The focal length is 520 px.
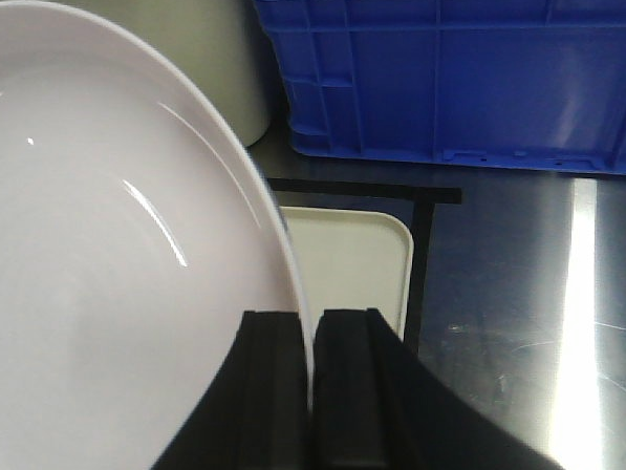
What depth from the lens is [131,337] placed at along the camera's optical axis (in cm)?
16.0

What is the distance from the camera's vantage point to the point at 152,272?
155mm

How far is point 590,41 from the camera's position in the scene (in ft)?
1.117

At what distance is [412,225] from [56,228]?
0.309 m

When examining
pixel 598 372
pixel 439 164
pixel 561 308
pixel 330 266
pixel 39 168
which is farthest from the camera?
pixel 439 164

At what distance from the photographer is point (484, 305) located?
373 mm

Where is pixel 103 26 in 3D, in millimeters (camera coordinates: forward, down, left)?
(124, -50, 50)

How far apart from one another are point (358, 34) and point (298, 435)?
352mm

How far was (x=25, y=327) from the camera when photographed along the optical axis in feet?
0.556

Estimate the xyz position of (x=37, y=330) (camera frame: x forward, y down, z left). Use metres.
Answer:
(0.169, 0.031, 0.088)

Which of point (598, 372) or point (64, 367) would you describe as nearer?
point (64, 367)

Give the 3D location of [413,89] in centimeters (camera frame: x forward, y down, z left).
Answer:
(40.9, -11.5, -8.0)

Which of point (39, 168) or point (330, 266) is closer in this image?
point (39, 168)

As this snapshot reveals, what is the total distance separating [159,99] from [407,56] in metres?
0.288

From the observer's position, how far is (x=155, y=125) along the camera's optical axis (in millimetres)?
143

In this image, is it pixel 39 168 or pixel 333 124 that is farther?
pixel 333 124

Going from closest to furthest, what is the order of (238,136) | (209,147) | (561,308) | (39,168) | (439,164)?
(209,147)
(39,168)
(561,308)
(439,164)
(238,136)

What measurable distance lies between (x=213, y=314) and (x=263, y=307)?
18 millimetres

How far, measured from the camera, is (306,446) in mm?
78

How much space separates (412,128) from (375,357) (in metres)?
0.369

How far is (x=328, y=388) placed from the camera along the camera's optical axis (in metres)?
0.090

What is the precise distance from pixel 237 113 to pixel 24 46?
13.67 inches

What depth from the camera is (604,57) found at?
34.7 cm
